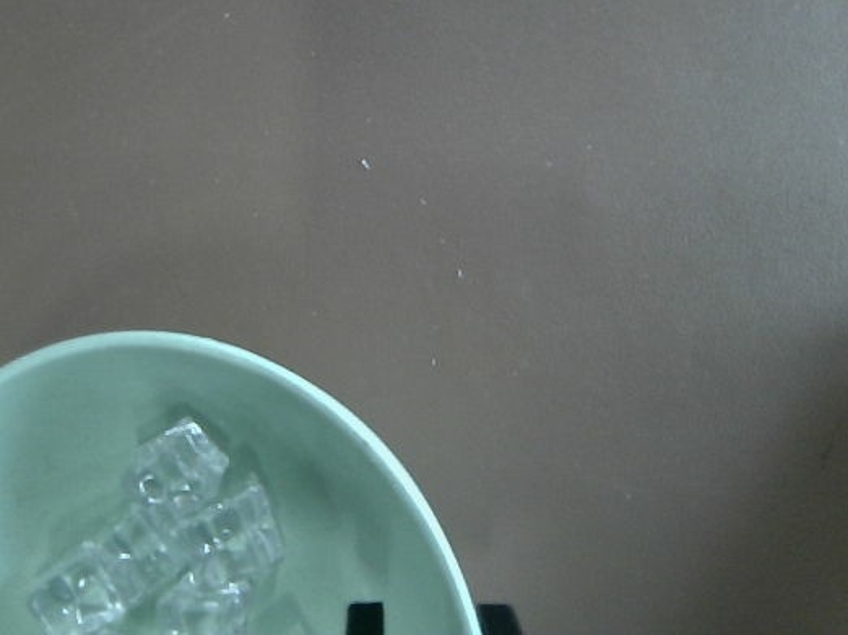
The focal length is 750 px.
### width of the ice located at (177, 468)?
2.3 cm

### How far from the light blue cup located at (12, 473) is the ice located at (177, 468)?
4.1 cm

